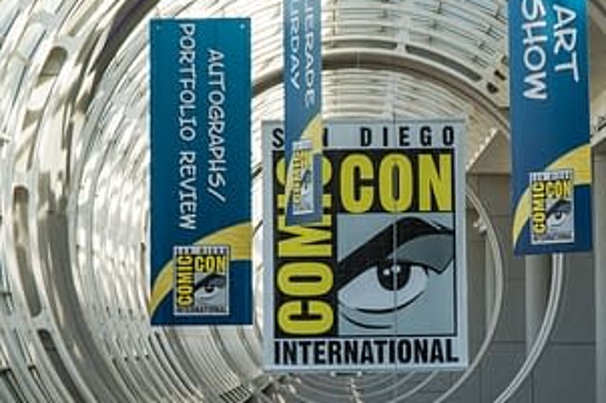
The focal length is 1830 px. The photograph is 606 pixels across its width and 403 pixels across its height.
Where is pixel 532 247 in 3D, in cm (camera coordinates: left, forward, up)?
(-184, 1457, -37)

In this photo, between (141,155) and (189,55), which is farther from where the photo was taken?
(141,155)

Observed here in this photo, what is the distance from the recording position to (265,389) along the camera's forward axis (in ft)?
173

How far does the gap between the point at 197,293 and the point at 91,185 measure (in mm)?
14626

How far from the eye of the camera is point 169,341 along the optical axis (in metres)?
40.1

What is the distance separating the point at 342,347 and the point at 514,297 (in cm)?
2776

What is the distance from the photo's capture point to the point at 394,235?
18.9 m

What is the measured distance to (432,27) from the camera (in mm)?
33161

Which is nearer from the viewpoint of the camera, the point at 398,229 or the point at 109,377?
the point at 398,229

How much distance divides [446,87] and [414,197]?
17.2 m

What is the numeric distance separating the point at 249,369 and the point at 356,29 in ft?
79.1

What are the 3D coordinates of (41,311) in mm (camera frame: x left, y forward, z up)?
(3233, 22916, -1365)

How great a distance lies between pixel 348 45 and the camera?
3511 cm

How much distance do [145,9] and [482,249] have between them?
32.3 meters

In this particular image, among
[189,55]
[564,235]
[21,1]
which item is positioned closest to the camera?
[564,235]

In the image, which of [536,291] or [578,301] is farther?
[536,291]

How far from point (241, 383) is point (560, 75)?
38030 millimetres

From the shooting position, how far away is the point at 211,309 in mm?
18409

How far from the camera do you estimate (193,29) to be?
57.2ft

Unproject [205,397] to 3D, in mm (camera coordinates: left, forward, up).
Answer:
(1932, 36691, -3916)

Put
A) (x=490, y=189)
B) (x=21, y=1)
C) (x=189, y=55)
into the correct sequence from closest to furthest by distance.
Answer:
(x=189, y=55), (x=21, y=1), (x=490, y=189)

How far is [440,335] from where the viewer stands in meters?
18.8

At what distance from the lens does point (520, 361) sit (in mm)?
45206
